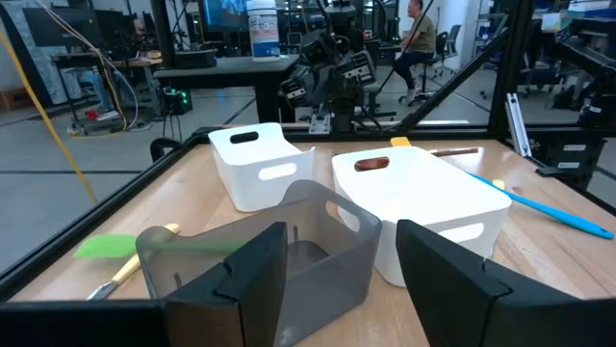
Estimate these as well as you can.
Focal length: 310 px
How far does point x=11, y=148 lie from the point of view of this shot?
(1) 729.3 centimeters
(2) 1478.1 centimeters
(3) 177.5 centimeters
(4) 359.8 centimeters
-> 4
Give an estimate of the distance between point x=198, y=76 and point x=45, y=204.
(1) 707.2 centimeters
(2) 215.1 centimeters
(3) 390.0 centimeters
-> 2
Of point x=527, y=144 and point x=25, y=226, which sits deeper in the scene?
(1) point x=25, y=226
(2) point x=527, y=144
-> 1
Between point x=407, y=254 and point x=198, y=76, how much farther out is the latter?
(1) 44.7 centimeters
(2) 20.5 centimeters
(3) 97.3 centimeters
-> 3
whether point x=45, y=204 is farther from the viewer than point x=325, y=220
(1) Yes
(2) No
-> 1
